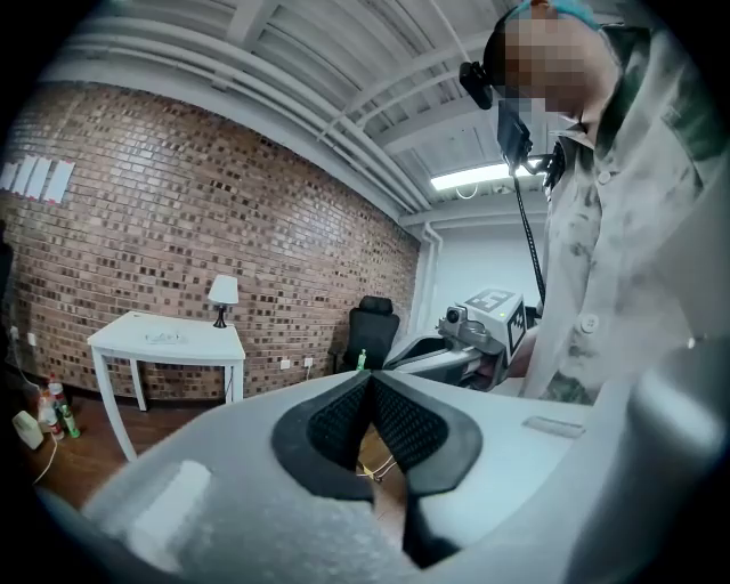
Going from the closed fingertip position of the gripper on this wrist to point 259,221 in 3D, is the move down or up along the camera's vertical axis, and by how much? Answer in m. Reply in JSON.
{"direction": "up", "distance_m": 0.585}

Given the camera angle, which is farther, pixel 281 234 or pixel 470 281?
pixel 470 281

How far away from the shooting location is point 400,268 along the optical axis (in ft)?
8.897

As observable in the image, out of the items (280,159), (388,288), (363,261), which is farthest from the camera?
(388,288)

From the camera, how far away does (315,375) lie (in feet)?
5.618

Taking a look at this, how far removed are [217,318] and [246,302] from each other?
0.257 meters

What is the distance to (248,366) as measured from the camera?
47.63 inches

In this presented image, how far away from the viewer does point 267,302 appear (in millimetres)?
1314

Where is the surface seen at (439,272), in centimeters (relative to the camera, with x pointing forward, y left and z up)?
(260.1, -116.7, 26.3)

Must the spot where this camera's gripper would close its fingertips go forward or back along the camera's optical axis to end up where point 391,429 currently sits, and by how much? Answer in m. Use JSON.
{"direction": "back", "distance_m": 0.028}

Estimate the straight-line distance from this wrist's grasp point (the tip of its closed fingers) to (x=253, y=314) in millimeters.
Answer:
1456

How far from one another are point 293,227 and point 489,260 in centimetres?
255.6

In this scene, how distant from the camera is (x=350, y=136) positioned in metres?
1.260

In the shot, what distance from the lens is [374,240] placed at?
219.3cm

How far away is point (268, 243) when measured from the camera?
4.178 feet

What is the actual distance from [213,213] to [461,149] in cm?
245.1

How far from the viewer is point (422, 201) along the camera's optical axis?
82.23 inches

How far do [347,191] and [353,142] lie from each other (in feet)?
1.794

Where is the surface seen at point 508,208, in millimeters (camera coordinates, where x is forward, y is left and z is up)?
(1621, -1717, 975)

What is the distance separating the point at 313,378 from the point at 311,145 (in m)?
2.411

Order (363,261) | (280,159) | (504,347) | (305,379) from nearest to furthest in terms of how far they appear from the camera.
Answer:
(504,347) → (280,159) → (305,379) → (363,261)

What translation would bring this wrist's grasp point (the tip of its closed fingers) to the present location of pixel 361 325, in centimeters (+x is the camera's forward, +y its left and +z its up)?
(156.7, 5.9, -31.5)

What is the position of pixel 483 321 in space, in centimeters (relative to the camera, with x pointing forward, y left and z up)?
(19.5, -15.0, -4.2)

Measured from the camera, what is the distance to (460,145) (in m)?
1.418

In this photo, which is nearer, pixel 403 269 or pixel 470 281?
pixel 470 281

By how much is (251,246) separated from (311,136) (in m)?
1.267

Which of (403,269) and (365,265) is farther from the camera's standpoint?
(403,269)
